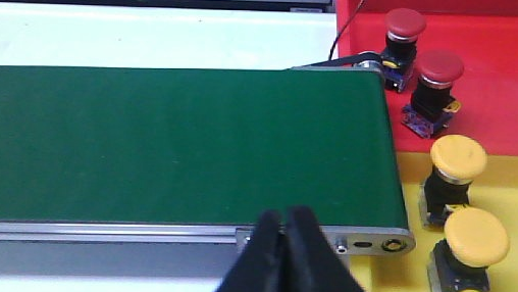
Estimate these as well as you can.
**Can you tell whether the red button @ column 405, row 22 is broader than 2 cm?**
yes

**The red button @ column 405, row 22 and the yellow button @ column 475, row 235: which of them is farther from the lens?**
the red button

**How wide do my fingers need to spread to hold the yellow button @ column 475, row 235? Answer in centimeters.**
3.6 cm

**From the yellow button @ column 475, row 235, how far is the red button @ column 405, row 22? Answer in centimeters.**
21.6 cm

